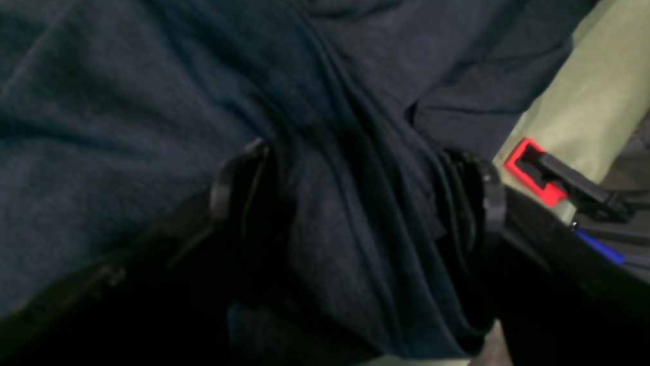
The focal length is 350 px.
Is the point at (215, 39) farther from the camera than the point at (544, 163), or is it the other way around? point at (544, 163)
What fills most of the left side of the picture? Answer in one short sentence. It is dark blue-grey cloth with soft folds.
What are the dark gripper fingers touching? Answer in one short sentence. The gripper fingers are against a bunched-up piece of dark fabric.
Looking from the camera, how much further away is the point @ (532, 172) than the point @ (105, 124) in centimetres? 4.4
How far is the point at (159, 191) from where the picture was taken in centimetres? 10.9
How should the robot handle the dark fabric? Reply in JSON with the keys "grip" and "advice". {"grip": "pinch a fold between the fingers", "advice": "Lift it slowly so it doesn't slip or snag on nearby things."}
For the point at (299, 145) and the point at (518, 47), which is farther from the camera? point at (518, 47)
